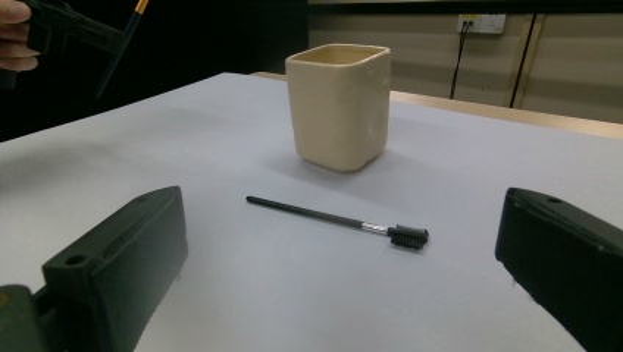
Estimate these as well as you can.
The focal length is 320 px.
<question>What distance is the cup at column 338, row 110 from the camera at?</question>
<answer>Its depth is about 28.3 centimeters.</answer>
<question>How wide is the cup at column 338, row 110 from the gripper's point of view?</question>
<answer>I'd put it at 9.8 centimeters.</answer>
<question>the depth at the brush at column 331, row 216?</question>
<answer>About 26.8 centimeters from the camera.</answer>
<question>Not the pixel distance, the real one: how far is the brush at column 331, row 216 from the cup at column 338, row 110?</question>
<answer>Looks like 9.3 centimeters.</answer>
